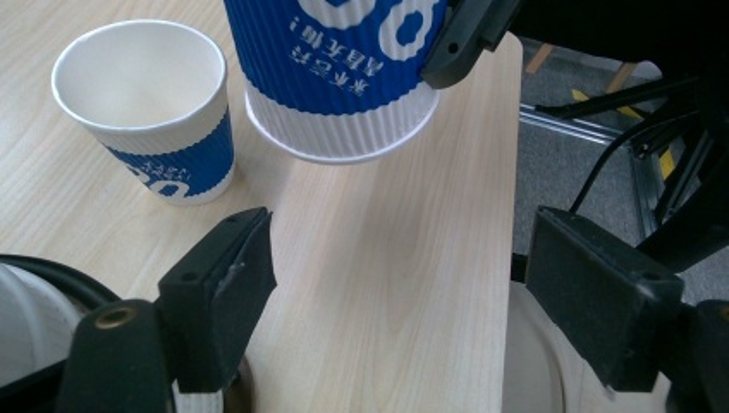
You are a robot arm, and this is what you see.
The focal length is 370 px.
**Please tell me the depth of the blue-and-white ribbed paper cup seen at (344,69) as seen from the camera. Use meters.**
approx. 0.104 m

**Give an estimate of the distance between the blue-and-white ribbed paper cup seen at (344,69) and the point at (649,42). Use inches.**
approx. 58.1 in

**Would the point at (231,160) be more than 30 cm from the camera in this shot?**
nope

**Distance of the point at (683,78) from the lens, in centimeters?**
approx. 103.8 cm

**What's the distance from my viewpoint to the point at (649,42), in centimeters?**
approx. 116.8 cm

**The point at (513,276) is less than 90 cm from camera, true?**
yep

